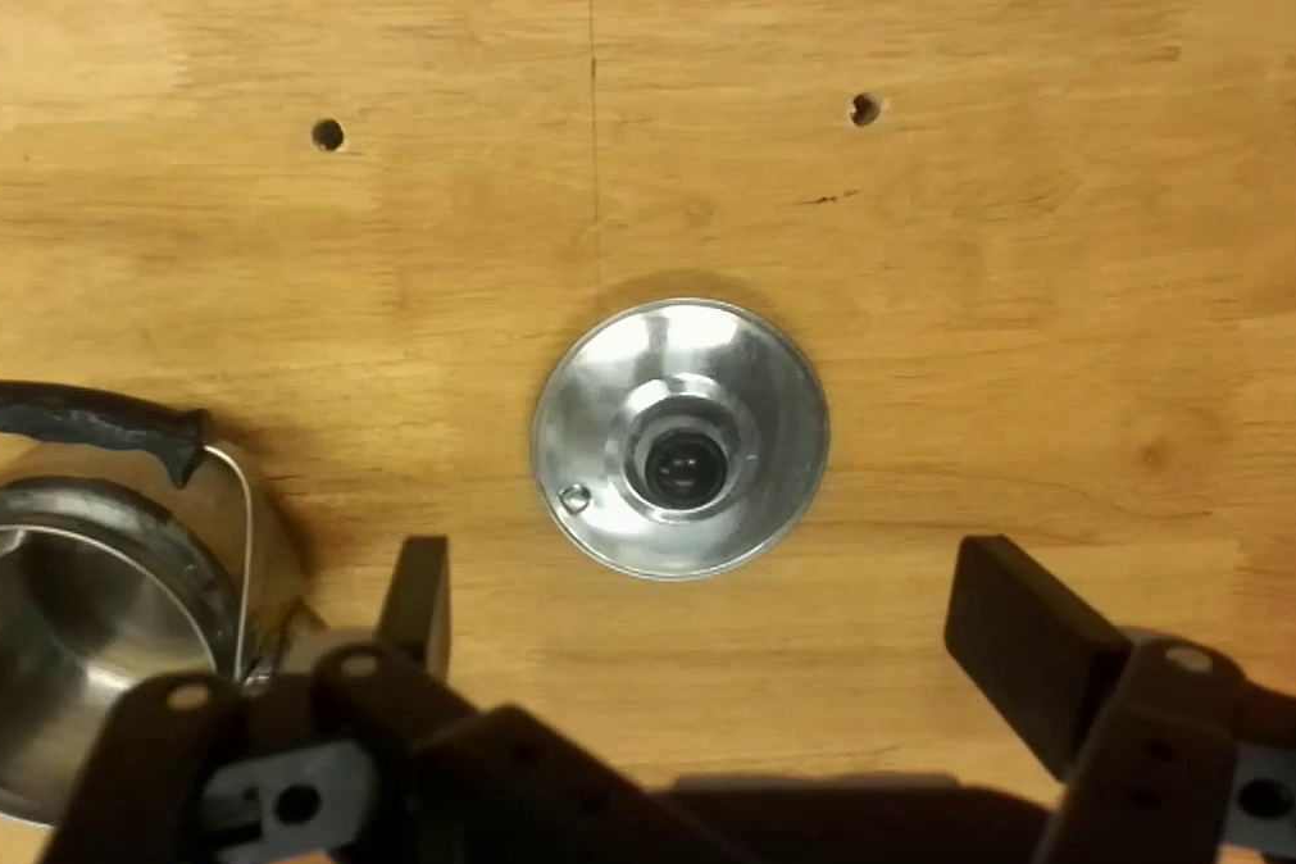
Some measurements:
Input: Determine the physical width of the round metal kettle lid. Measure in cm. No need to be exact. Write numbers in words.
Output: ten centimetres
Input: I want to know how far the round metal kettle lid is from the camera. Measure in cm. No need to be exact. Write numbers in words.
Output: twenty-nine centimetres
